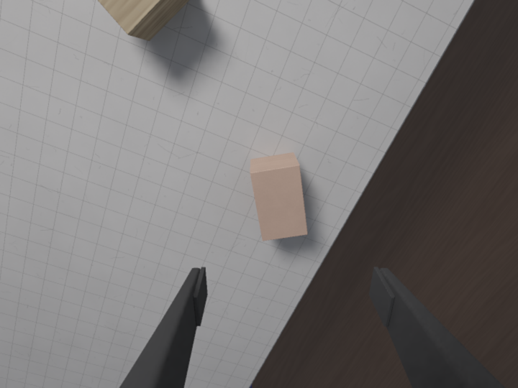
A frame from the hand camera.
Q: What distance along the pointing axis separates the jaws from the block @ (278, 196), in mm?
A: 112 mm
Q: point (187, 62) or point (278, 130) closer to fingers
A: point (278, 130)
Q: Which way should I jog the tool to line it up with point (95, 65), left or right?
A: left
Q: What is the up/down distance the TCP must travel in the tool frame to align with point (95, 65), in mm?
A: 84 mm up
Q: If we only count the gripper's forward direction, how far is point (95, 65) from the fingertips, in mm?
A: 150 mm
